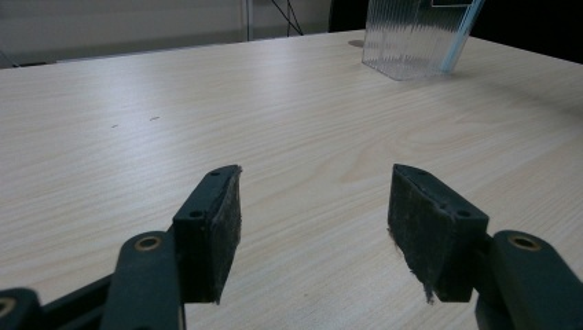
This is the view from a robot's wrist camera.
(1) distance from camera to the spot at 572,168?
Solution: 234 mm
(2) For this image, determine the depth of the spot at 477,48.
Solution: 509 mm
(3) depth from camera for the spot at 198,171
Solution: 209 mm
